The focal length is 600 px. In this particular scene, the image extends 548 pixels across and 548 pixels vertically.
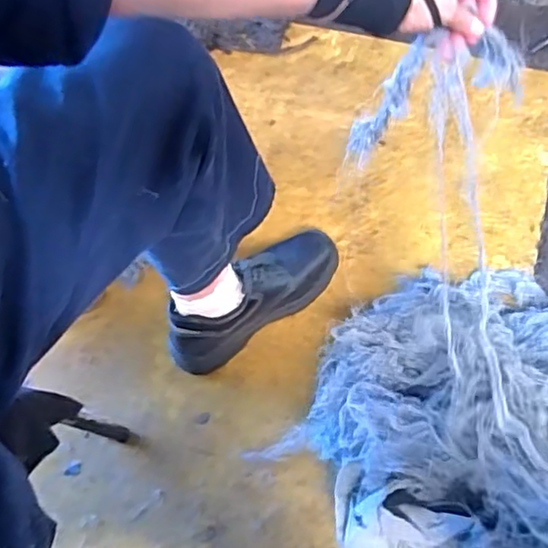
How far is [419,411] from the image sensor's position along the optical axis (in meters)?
0.621

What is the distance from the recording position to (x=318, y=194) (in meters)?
1.011

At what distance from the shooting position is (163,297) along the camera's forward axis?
0.971m

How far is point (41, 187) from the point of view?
49.7cm

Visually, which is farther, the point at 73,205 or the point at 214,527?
the point at 214,527

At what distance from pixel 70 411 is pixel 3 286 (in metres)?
0.252

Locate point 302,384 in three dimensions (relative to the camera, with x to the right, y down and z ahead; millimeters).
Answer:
(44, 148, 853)

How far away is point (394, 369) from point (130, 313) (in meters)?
0.435

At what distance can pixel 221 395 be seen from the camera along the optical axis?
86.5cm

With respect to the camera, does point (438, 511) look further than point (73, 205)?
Yes

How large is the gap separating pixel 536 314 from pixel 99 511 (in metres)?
0.600

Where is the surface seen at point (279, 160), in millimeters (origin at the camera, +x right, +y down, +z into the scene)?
(12, -201, 1059)

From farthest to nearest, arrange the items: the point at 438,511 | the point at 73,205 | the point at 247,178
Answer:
1. the point at 247,178
2. the point at 438,511
3. the point at 73,205

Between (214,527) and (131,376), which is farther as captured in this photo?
(131,376)

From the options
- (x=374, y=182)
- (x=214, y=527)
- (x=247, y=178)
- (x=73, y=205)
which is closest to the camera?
(x=73, y=205)

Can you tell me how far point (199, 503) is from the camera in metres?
0.802

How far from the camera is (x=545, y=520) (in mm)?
454

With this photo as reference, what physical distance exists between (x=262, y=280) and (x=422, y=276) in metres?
0.230

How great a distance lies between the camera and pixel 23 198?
0.494m

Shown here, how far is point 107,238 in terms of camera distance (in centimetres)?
54.8

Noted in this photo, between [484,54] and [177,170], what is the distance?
0.304 meters

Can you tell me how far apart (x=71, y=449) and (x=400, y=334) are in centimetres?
44.1

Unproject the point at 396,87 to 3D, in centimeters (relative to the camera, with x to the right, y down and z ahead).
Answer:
(12.2, -18.8, 57.7)
